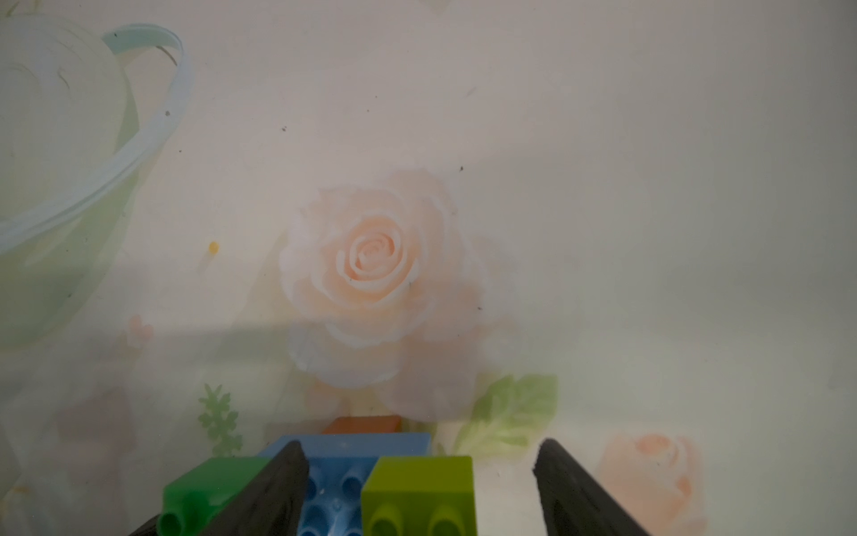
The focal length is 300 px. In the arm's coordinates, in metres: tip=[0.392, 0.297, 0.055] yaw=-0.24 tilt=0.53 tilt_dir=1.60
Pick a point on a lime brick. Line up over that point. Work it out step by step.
Lime brick: pixel (417, 492)
Where the gripper would land: (422, 451)
Offset right in the picture ~ 0.001 m
Offset up in the picture ~ -0.002 m
Picture right, in the arm's axes = (cos(yaw), sin(yaw)) = (cos(-0.24), sin(-0.24)) = (0.971, -0.238)
Picture up, in the arm's axes = (-sin(yaw), cos(yaw)) = (0.238, 0.971)
Move = offset right * picture right + offset up * picture up = 0.001 * (0.971, -0.238) + (-0.002) * (0.238, 0.971) = (0.000, -0.002) m
Target = tip + move = (0.392, 0.297) + (0.000, -0.002) = (0.392, 0.295) m
Distance to move = sqrt(0.000**2 + (-0.002)**2) = 0.002 m
Lined up to begin with (within 0.02 m)? 0.002 < 0.02, so yes
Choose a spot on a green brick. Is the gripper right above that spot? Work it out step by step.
Green brick: pixel (203, 488)
Where the gripper would land: (422, 451)
Offset right in the picture ~ -0.067 m
Offset up in the picture ~ -0.010 m
Picture right, in the arm's axes = (cos(yaw), sin(yaw)) = (cos(-0.24), sin(-0.24)) = (0.971, -0.238)
Picture up, in the arm's axes = (-sin(yaw), cos(yaw)) = (0.238, 0.971)
Move = offset right * picture right + offset up * picture up = -0.067 * (0.971, -0.238) + (-0.010) * (0.238, 0.971) = (-0.067, 0.006) m
Target = tip + move = (0.392, 0.297) + (-0.067, 0.006) = (0.325, 0.303) m
Distance to move = sqrt((-0.067)**2 + 0.006**2) = 0.067 m
Lined up (within 0.02 m)? 0.067 >= 0.02, so no
